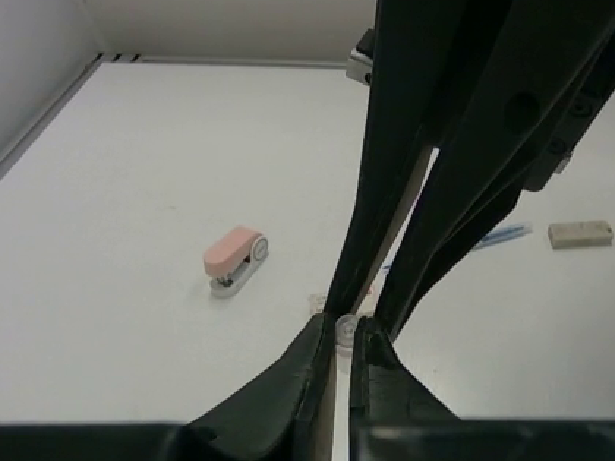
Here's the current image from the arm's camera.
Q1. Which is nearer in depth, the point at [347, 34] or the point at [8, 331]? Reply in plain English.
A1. Of the point at [8, 331] and the point at [347, 34], the one nearer the lens is the point at [8, 331].

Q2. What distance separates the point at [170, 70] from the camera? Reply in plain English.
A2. Looking through the camera, the point at [170, 70] is about 80 centimetres away.

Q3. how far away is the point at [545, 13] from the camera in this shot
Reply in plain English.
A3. The distance between the lens and the point at [545, 13] is 11 centimetres.

